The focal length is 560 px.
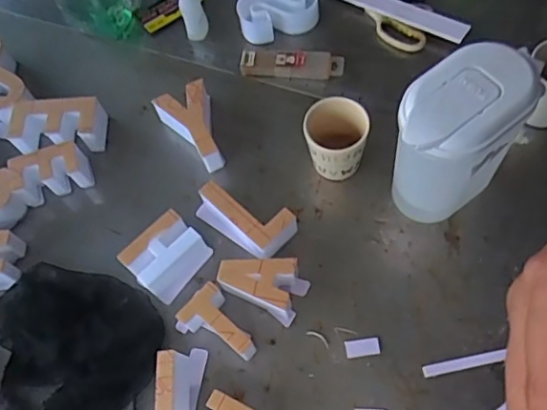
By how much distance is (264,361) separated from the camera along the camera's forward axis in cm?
61.5

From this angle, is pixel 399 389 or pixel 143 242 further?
pixel 143 242

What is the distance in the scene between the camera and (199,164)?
727 millimetres

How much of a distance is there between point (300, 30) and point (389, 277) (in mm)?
383

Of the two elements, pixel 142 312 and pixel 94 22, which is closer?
pixel 142 312

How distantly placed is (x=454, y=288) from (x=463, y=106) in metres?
0.221

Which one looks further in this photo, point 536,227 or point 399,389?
point 536,227

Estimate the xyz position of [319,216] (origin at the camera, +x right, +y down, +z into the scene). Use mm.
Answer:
(57, 15, 685)

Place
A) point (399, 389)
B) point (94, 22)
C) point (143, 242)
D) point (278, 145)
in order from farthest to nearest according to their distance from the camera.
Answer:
point (94, 22), point (278, 145), point (143, 242), point (399, 389)

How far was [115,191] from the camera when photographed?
758mm

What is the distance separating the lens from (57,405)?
58.8cm

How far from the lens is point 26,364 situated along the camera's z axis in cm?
62.5

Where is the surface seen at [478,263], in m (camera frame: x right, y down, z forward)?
(0.236, 0.067, 0.627)

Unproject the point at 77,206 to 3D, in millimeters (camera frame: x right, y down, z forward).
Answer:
(-260, 2, 758)

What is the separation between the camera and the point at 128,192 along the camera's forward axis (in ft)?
2.455

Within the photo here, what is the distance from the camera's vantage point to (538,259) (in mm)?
189

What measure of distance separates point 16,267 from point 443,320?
517 mm

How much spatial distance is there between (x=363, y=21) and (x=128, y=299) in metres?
0.511

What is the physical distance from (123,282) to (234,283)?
142mm

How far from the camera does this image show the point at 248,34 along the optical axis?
2.645 ft

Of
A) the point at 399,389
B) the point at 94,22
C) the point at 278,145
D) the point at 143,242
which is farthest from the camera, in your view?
the point at 94,22

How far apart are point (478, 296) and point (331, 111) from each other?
0.271 m

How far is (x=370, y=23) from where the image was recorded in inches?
31.93
